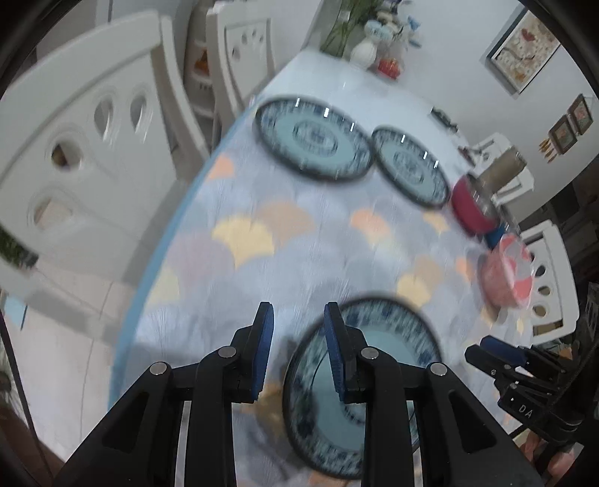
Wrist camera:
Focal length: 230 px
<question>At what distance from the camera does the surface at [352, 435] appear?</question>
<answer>Its depth is about 145 millimeters.</answer>
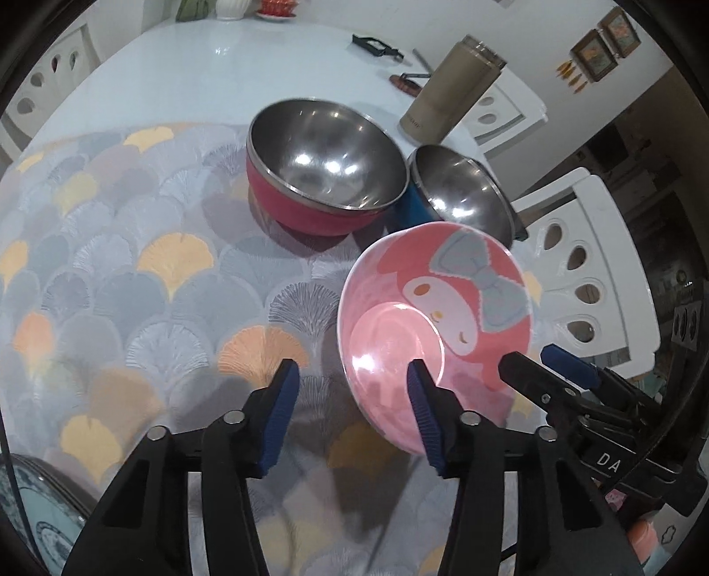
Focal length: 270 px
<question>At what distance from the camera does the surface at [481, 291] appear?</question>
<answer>Its depth is about 185 millimeters.</answer>
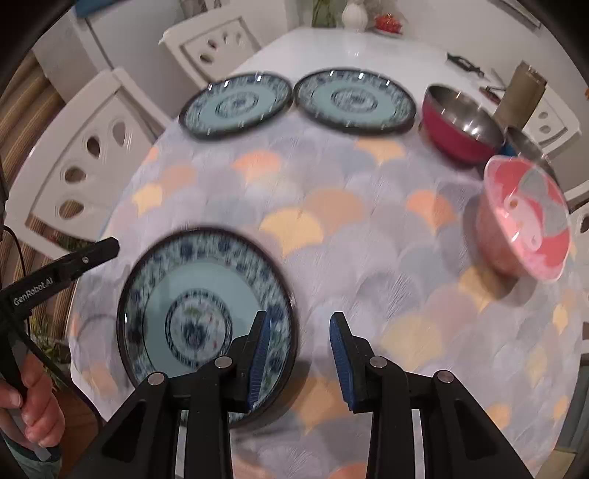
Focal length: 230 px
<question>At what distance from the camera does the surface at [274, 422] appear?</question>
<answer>Its depth is about 147 millimeters.</answer>
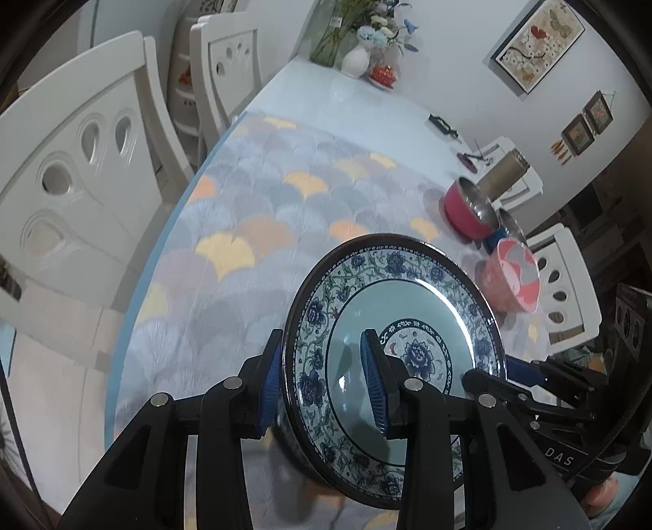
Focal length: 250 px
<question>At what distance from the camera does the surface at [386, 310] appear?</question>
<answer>Its depth is about 154 millimeters.</answer>
